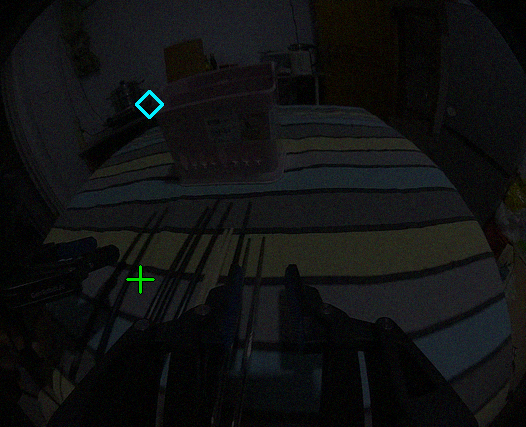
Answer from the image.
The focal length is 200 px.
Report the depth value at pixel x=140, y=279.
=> ~0.164 metres
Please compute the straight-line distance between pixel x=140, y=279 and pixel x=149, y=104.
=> ~1.522 metres
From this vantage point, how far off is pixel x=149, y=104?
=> ~1.152 metres
